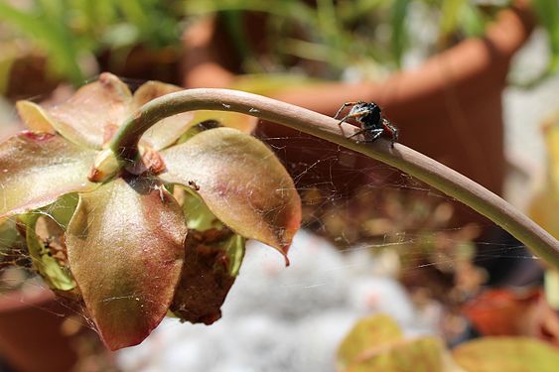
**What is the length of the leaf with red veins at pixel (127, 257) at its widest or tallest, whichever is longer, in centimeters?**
2.5 centimetres

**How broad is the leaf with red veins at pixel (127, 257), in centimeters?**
1.7 centimetres

